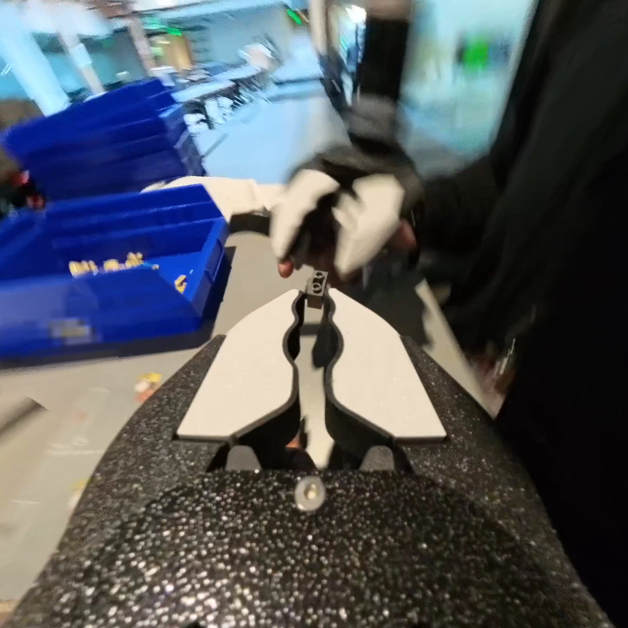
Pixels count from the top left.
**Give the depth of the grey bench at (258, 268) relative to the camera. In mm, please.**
About 396 mm

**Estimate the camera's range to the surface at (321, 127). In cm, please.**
About 116.8 cm

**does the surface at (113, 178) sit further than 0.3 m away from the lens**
Yes

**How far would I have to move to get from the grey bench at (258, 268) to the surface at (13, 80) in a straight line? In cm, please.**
About 710.5 cm

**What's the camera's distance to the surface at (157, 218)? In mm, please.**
About 409 mm

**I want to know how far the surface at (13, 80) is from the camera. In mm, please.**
About 4220 mm

